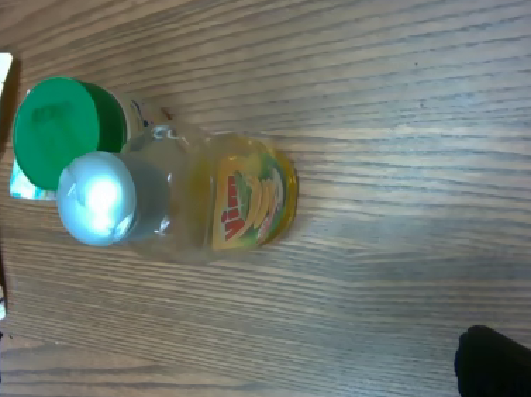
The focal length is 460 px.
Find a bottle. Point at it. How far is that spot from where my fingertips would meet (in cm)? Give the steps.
Where the fingertips would meet: at (238, 347), depth ≈ 9.5 cm
Bottle: at (189, 197), depth ≈ 17.0 cm
Forward = object depth − fingertip depth = 17.0 − 9.5 = 7.5 cm
Right of the fingertips ≈ -1.8 cm
Down from the fingertips ≈ -2.8 cm
Distance = √(forward² + right² + down²) = √(7.5² + (-1.8)² + (-2.8)²) = 8.2 cm
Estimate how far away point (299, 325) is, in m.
0.281
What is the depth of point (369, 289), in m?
0.265
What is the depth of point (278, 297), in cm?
28.7
